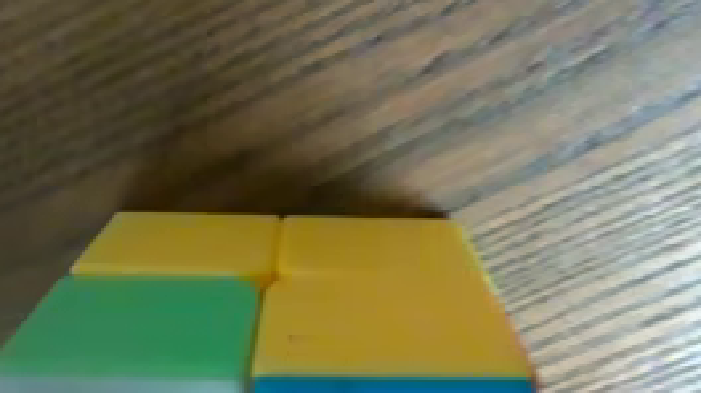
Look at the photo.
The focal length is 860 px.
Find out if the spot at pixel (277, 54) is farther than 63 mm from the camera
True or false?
true
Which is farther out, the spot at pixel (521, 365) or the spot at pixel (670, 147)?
The spot at pixel (670, 147) is further.
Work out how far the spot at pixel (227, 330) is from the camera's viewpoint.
It's 84 mm away.
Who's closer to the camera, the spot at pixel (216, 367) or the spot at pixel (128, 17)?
The spot at pixel (216, 367), I think.
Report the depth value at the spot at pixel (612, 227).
About 126 mm.
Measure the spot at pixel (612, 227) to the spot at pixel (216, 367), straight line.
Looks like 69 mm.
